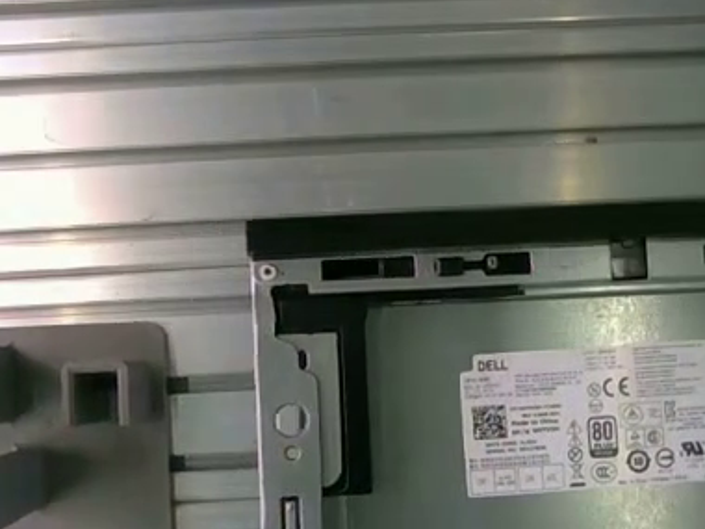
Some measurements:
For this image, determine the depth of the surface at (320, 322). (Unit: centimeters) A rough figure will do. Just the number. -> 21
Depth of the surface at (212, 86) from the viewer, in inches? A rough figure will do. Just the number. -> 15
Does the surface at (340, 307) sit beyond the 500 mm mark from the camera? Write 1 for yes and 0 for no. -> 0
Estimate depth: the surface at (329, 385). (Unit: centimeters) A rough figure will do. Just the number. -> 20
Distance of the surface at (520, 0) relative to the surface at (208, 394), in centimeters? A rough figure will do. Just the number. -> 26
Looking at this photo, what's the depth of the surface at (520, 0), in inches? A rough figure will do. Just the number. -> 16
